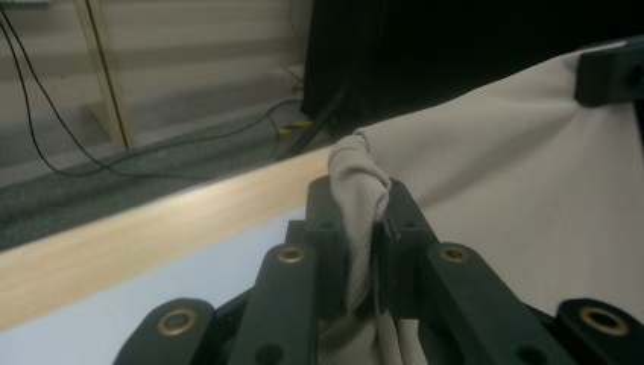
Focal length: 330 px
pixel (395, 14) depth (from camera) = 50.5 in
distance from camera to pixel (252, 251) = 13.2 in
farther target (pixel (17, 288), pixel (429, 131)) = pixel (17, 288)
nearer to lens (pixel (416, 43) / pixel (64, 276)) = pixel (64, 276)
